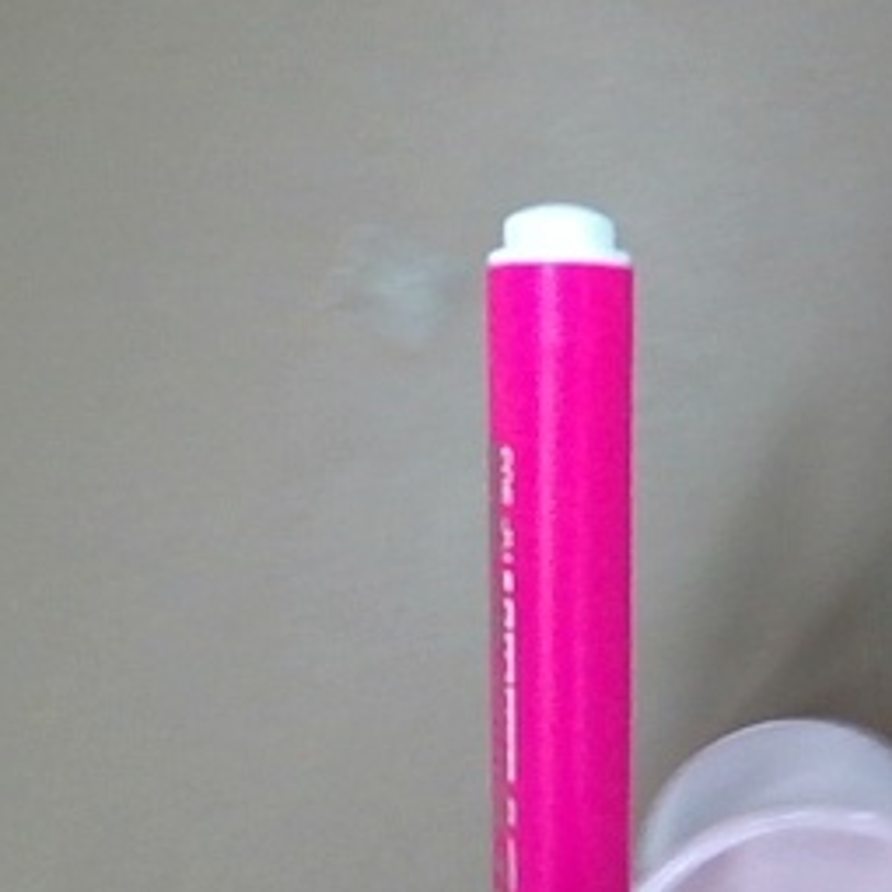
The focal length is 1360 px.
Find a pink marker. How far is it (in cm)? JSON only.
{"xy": [557, 278], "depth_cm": 12.9}
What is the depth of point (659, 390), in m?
0.347
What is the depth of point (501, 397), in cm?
13.5
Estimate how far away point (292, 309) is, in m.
0.352
